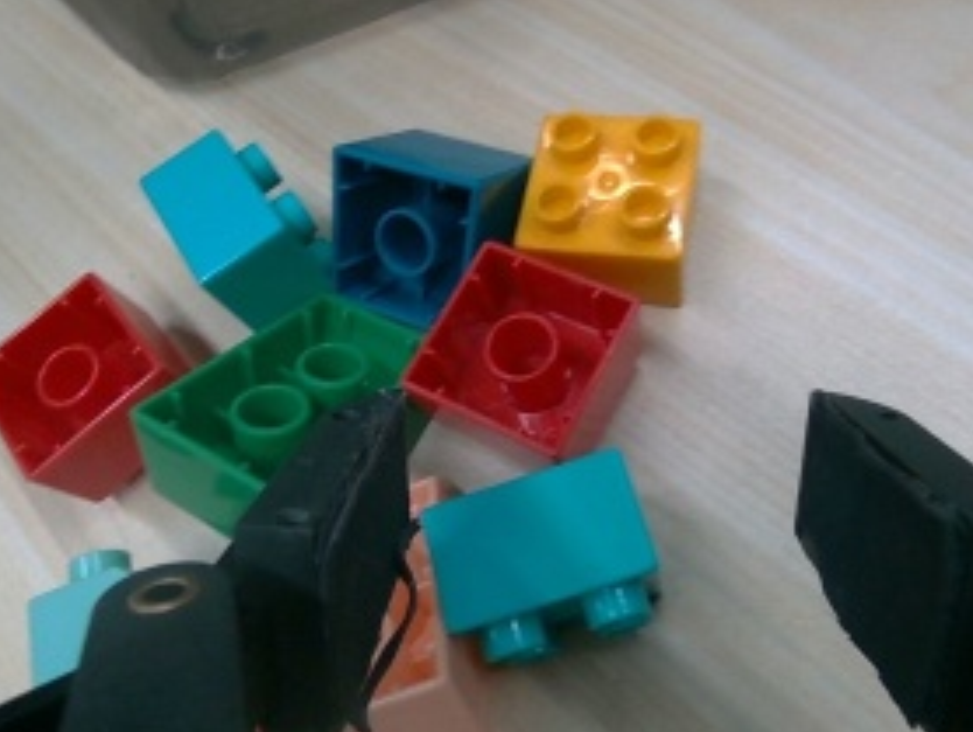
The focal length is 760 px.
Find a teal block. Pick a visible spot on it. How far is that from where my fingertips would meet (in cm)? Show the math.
Where the fingertips would meet: at (600, 453), depth ≈ 11.2 cm
Teal block: at (540, 541), depth ≈ 11.6 cm
Forward = object depth − fingertip depth = 11.6 − 11.2 = 0.4 cm
Right of the fingertips ≈ -0.9 cm
Down from the fingertips ≈ 1.4 cm
Straight-line distance = √(forward² + right² + down²) = √(0.4² + (-0.9)² + 1.4²) = 1.7 cm
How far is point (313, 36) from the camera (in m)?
0.195
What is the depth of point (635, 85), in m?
0.176
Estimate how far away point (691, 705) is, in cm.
12.7
